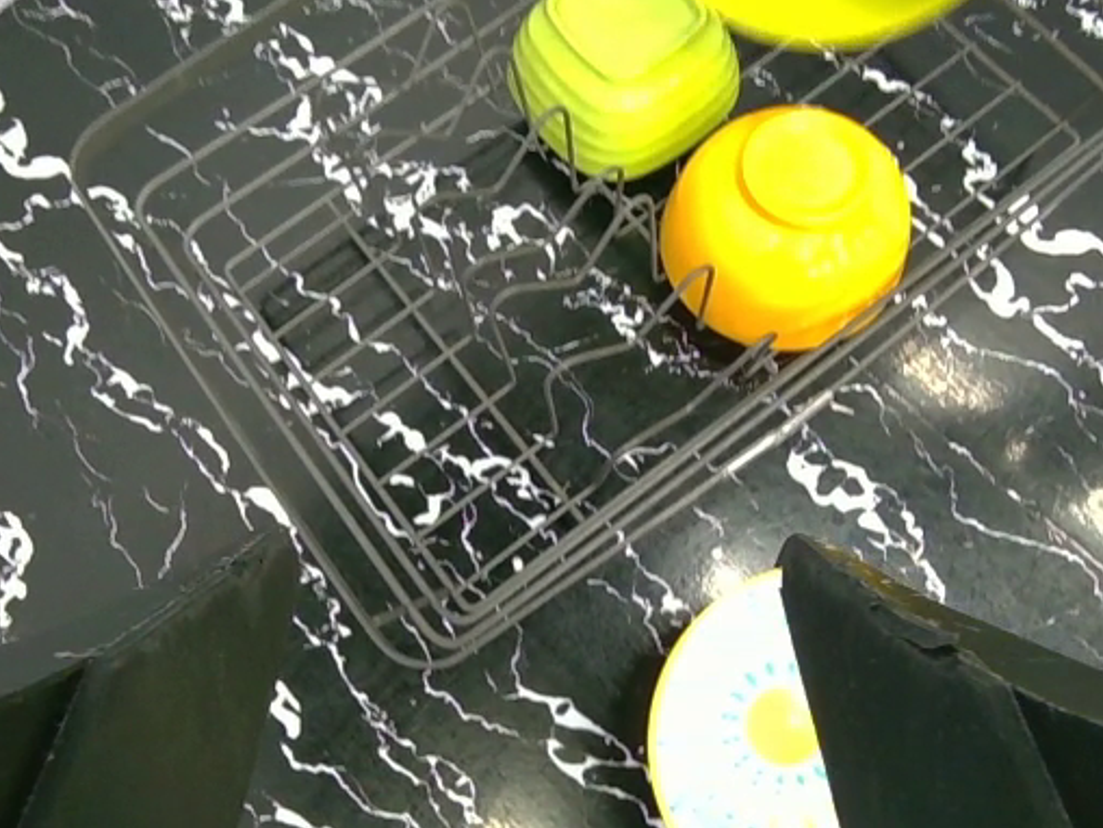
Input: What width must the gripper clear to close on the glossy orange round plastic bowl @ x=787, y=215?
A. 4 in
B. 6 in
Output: A
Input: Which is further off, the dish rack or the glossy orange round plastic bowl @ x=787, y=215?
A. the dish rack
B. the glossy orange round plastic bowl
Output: A
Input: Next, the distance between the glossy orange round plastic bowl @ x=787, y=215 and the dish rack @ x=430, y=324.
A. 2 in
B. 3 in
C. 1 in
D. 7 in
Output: D
